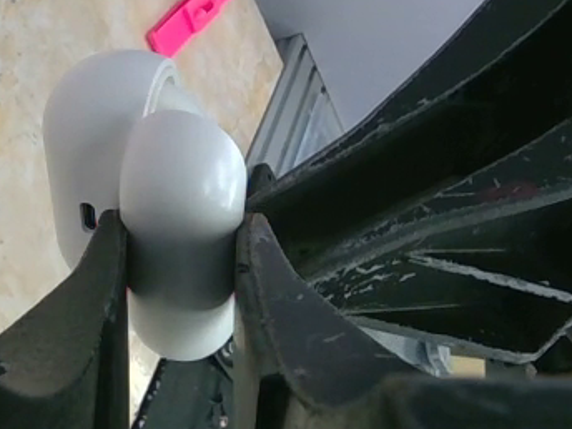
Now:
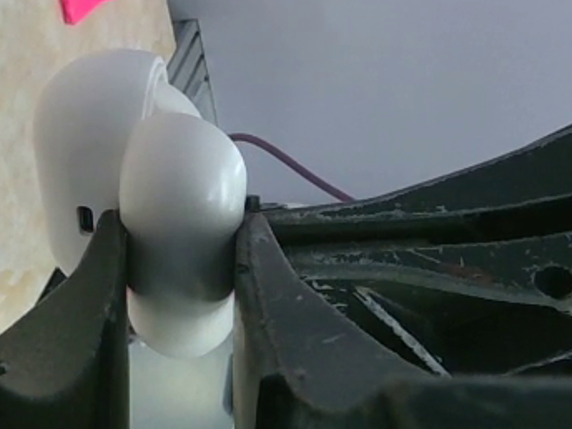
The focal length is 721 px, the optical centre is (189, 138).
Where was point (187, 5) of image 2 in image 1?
[290, 22]
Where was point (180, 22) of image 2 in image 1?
[284, 39]
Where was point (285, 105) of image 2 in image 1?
hidden
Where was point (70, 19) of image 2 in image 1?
[161, 58]
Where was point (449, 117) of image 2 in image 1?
out of view
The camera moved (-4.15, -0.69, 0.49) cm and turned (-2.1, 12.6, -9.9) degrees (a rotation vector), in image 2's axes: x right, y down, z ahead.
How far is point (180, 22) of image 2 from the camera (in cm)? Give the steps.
In image 1: (284, 39)
Lens distortion: small
Without the rotation = (284, 39) rotated by (2.1, -12.6, 9.9) degrees = (143, 17)
Parallax in x = 143 - 180 = -37 px
Pixels from centre = 143 - 189 = -46 px
Depth = (focal length * move right - pixels from centre * move ahead) / parallax = (721 * (-4.15) - (-46) * 0.49) / (-37) = (-2992.15 - (-22.54)) / (-37) = -2969.61 / (-37) = 80.3 cm
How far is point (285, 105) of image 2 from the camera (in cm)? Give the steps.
In image 1: hidden, so can't triangulate
Depth by eye ≈ 85.7 cm
